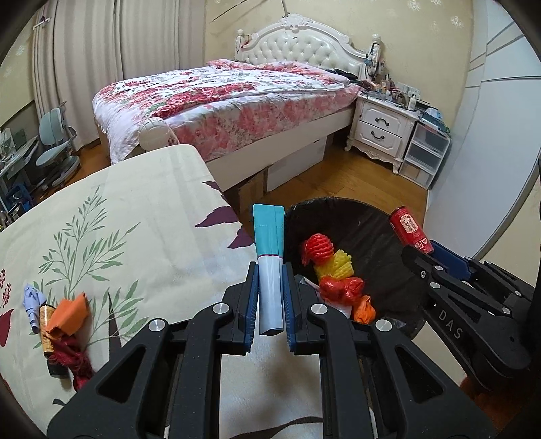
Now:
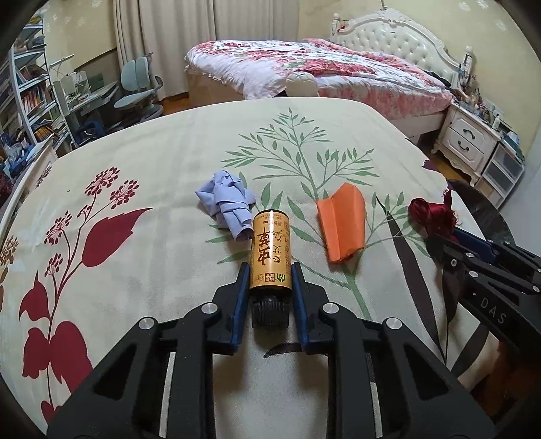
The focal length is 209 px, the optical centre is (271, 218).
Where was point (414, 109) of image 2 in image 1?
[309, 114]
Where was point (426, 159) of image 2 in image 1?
[219, 206]
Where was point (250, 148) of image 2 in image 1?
[53, 250]
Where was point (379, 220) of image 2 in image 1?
[102, 319]
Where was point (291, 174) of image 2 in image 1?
[62, 277]
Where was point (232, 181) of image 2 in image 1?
[31, 292]
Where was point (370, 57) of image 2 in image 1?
[268, 68]
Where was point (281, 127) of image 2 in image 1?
[79, 218]
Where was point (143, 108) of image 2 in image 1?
[63, 161]
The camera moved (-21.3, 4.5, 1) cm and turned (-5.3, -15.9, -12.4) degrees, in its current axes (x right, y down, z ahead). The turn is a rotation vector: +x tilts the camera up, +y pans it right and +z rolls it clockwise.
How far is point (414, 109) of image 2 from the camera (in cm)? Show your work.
In image 1: (309, 114)
Lens distortion: too large to triangulate
Depth by eye: about 88.2 cm
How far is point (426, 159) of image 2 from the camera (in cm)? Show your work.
In image 1: (219, 206)
Lens distortion: too large to triangulate
Depth by eye: about 23.3 cm
